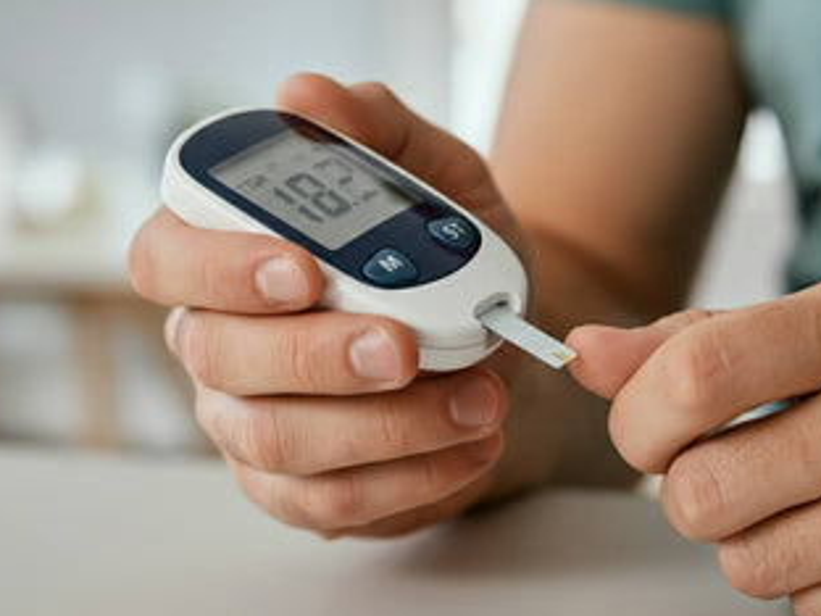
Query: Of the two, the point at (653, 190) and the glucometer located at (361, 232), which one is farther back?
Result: the point at (653, 190)
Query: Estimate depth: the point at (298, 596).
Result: roughly 44.8 cm
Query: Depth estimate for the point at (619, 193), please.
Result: roughly 62.5 cm
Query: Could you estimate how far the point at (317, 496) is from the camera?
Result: roughly 44.5 cm
